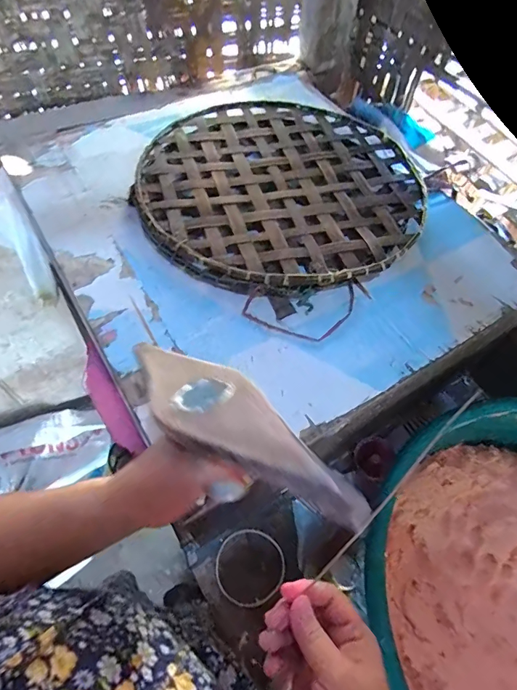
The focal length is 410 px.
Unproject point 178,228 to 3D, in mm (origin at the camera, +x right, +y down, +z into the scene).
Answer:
(-96, -140, 490)

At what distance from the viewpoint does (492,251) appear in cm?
53.7

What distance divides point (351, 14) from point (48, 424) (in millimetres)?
1369

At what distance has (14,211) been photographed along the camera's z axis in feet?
2.223

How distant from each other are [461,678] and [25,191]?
29.79 inches

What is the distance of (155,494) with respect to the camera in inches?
10.47

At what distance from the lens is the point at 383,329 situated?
0.460 meters

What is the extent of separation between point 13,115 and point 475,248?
86.5 centimetres

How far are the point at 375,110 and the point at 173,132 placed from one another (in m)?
0.552

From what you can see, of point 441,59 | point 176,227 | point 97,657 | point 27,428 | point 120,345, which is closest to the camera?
point 97,657

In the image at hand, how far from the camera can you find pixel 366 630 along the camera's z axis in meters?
0.291

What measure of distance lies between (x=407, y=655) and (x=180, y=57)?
1.060 m

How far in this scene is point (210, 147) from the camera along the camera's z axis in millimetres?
600

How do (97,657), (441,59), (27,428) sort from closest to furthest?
(97,657), (441,59), (27,428)

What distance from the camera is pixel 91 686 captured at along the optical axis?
22.4 cm

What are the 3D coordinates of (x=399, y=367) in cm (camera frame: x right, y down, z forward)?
(15.0, 2.4, 43.5)

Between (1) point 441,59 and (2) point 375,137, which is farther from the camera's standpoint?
(1) point 441,59

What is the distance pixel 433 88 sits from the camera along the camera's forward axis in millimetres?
971

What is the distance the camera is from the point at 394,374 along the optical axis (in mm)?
431

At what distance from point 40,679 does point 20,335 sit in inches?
38.86

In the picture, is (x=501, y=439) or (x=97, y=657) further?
(x=501, y=439)

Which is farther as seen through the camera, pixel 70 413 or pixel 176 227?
pixel 70 413

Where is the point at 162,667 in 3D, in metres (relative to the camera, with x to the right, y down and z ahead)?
(-0.062, 0.206, 0.261)
